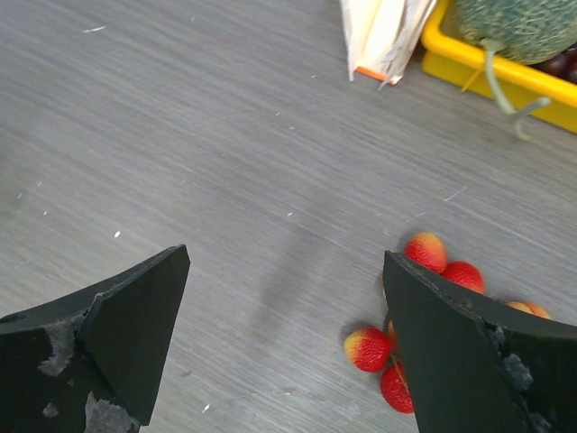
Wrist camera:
Input: Checking: how far is the paper pack near 379,36 from my camera right now? Use metres. No need to be exact. Leave out the unit.
Output: 0.34
Input: Where along the depth axis is the spot at 511,144, counting from the camera? Use metres. No need to be exact. Leave out the unit.
Output: 0.36
Input: Find which of the spot at 45,85 and the spot at 359,398 lies farther from the camera.
Output: spot at 45,85
Input: Could you estimate how far the spot at 552,147 is from the camera? Use metres. No need to be exact. Leave out the unit.
Output: 0.36
Input: From the camera, how far is the spot at 192,166? Use metres. No need to be exact. Leave out the unit.
Output: 0.36
